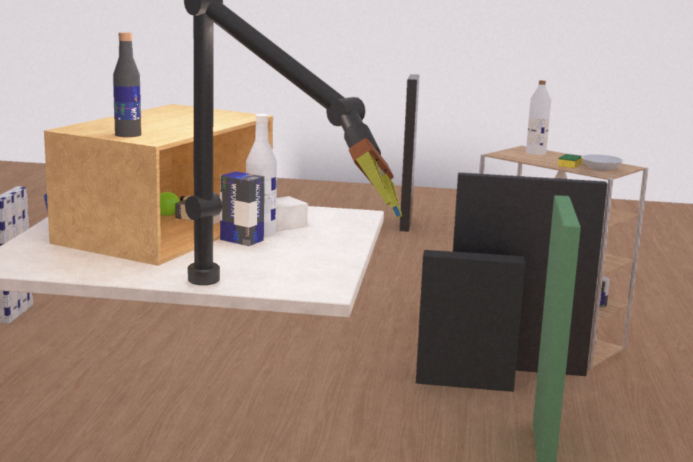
### What's the depth to the bottle at (x=126, y=91) in cm?
222 cm

### How far from the camera would you say the box at (x=242, y=208) is in cm?
239 cm

### What's the depth of the spot at pixel (x=240, y=157) in this frame in cm?
266 cm

### Which is farther from the spot the photo was taken from, the spot at pixel (x=242, y=366) or the spot at pixel (x=279, y=191)?
the spot at pixel (x=279, y=191)

### From this vantage point, how far off is the spot at pixel (x=423, y=379) in cm?
388 cm

